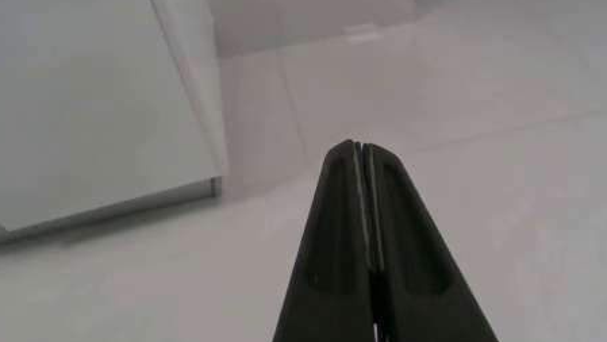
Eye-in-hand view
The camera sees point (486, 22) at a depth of 128.2 centimetres.
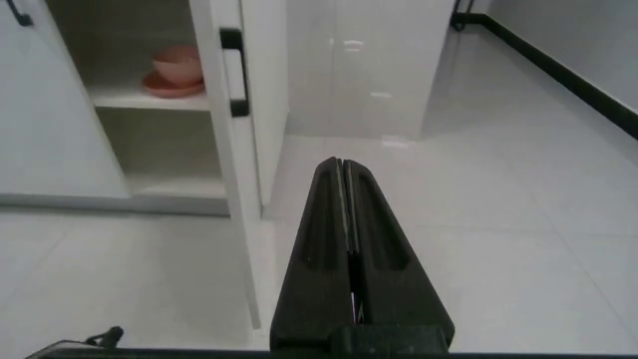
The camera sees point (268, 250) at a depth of 94.9 centimetres.
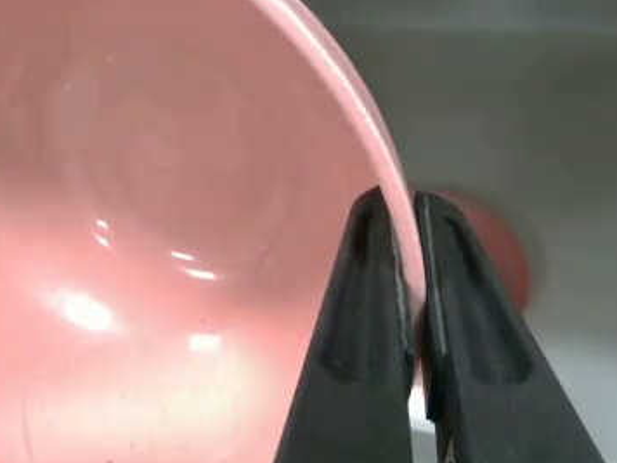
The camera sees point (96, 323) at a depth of 17.8 centimetres.
